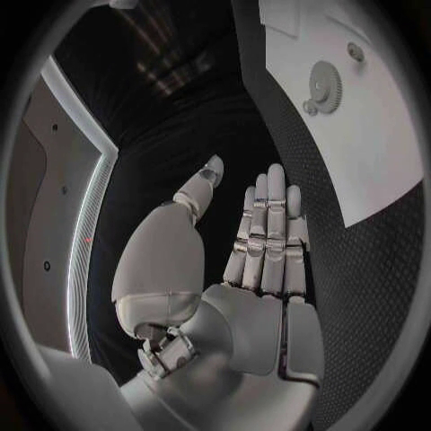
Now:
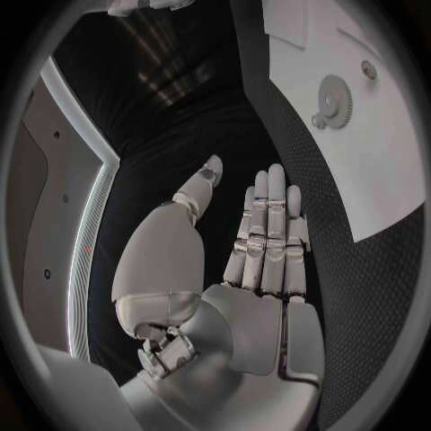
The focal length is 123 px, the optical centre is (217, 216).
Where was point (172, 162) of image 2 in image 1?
[171, 152]
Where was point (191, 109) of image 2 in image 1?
[190, 100]
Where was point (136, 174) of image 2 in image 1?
[135, 164]
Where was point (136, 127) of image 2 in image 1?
[134, 118]
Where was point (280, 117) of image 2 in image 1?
[276, 106]
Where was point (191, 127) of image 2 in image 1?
[190, 118]
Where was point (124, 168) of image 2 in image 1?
[123, 158]
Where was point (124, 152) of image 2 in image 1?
[122, 142]
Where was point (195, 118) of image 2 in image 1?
[194, 108]
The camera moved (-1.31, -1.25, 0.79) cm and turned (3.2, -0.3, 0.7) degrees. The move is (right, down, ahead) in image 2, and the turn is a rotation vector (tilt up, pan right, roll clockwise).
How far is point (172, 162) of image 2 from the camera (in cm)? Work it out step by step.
In image 1: (171, 152)
Lens distortion: too large to triangulate
Depth ~ 107.4 cm
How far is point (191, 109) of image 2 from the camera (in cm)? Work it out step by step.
In image 1: (190, 100)
Lens distortion: too large to triangulate
Depth ~ 125.9 cm
